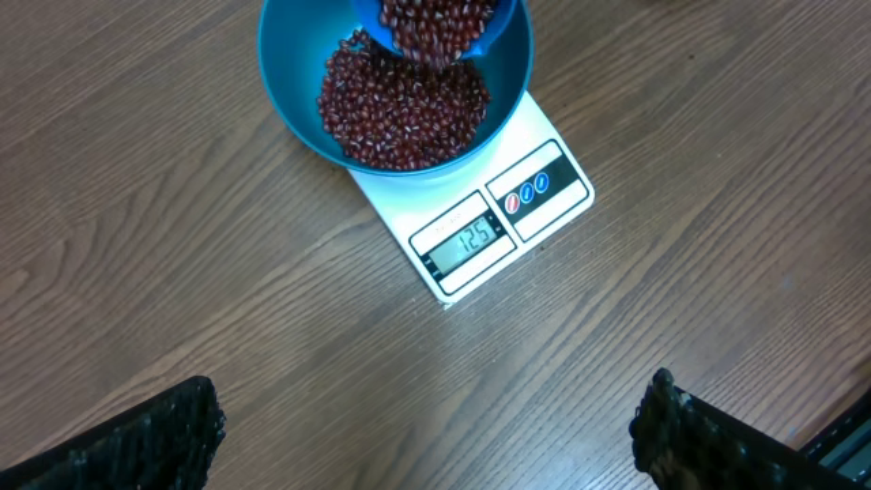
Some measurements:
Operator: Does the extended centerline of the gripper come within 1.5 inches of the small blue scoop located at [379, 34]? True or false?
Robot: false
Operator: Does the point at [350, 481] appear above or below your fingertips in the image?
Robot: below
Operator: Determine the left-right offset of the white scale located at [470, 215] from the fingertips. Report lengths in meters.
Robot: 0.025 to the right
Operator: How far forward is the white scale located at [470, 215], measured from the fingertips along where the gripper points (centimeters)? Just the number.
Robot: 25.0
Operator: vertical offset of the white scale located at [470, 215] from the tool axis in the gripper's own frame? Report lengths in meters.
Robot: 0.059 down
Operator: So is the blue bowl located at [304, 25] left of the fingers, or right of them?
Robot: left
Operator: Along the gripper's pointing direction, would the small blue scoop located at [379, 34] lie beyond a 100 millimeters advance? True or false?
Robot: true
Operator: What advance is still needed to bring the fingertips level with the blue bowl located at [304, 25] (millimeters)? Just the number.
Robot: 268
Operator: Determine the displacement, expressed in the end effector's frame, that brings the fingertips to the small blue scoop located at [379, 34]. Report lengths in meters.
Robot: 0.031 to the left / 0.070 up / 0.191 forward
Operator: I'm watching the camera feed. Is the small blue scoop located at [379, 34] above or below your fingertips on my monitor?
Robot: above
